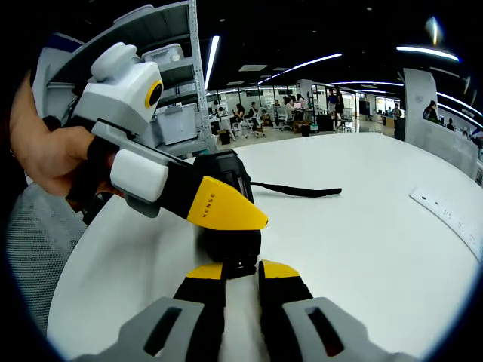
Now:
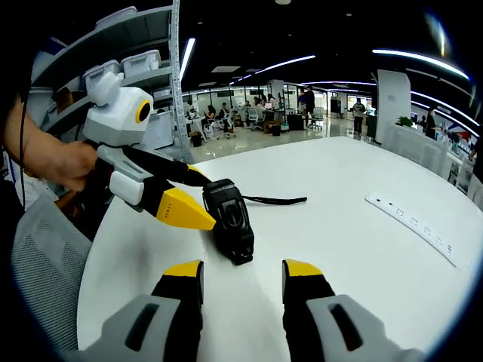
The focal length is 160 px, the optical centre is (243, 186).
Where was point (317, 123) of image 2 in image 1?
[346, 124]
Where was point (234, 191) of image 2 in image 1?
[237, 162]
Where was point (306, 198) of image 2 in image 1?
[340, 190]
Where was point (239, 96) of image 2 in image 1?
[268, 95]
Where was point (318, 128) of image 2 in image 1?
[347, 130]
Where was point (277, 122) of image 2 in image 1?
[306, 122]
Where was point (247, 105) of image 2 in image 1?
[276, 104]
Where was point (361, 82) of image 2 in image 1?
[388, 82]
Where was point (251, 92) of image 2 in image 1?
[280, 92]
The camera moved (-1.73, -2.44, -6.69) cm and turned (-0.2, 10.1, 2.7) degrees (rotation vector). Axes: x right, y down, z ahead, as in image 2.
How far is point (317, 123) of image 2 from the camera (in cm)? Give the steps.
Match in image 1: (346, 124)
Lens distortion: too large to triangulate
Depth: about 471.7 cm
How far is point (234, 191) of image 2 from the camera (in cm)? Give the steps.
Match in image 1: (237, 162)
Lens distortion: small
Corrected for the turn = (237, 162) rotated by (0.2, -10.1, -2.7) degrees = (207, 162)
Disparity in y = 162 - 191 = -29 px
Pixels from centre = 162 - 186 = -24 px
Depth = (focal length * move down - pixels from centre * move ahead) / disparity = (160 * (-2.44) - (-24) * (-6.69)) / (-29) = (-390.4 - 160.56) / (-29) = -550.96 / (-29) = 19.0 cm
